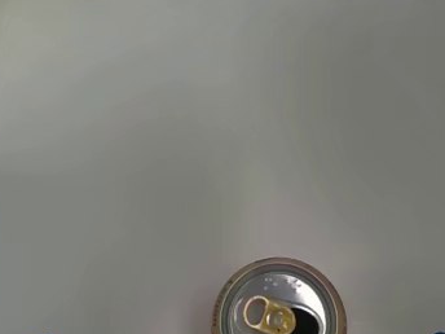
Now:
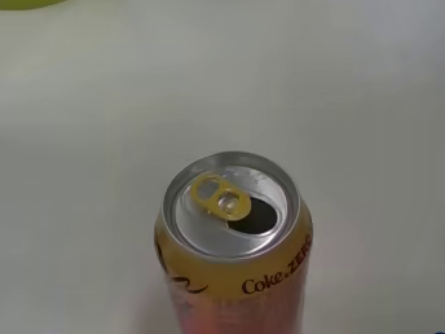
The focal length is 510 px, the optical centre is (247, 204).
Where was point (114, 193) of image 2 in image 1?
[132, 215]
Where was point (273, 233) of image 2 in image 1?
out of view
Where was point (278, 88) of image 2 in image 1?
[264, 62]
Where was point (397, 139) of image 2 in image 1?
[390, 110]
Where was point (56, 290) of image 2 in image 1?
[109, 325]
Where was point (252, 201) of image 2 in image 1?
[295, 312]
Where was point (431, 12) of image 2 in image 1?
out of view
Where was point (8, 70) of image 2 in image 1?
out of view
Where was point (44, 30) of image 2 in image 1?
out of view
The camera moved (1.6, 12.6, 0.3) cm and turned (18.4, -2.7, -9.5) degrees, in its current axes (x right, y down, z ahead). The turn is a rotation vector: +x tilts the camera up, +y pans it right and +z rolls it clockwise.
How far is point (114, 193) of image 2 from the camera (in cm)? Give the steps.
In image 1: (132, 215)
Lens distortion: small
Corrected for the turn = (132, 215) rotated by (-18.4, 2.7, 9.5) degrees = (137, 366)
Disparity in y = 366 - 193 = 173 px
Pixels from centre = 366 - 204 = 162 px
Depth = (focal length * move down - pixels from centre * move ahead) / disparity = (510 * 12.6 - 162 * 0.3) / 173 = (6426 - 48.6) / 173 = 6377.4 / 173 = 36.9 cm
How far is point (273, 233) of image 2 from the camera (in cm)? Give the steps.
In image 1: out of view, so can't triangulate
Depth by eye ≈ 19.4 cm
